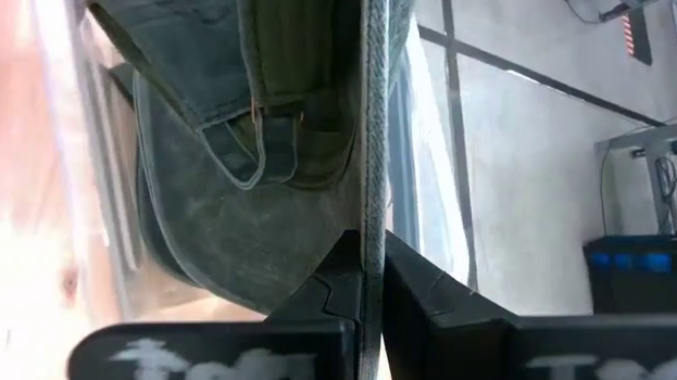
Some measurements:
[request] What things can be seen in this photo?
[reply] Dark fabric caps, a clear plastic container, black gripper fingers, a pale floor with dark lines, and some dark equipment at the right.
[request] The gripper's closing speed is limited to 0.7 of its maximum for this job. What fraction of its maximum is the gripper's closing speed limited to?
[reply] 0.7 of its maximum
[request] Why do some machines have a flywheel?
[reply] A flywheel stores rotational energy and helps keep the machine's speed steady.
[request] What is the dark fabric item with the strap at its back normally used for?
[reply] It is worn on the head, often to shade the face from the sun.
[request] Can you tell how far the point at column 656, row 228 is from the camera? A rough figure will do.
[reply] 2.5 m.
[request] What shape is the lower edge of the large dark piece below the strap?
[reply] Rounded and curved
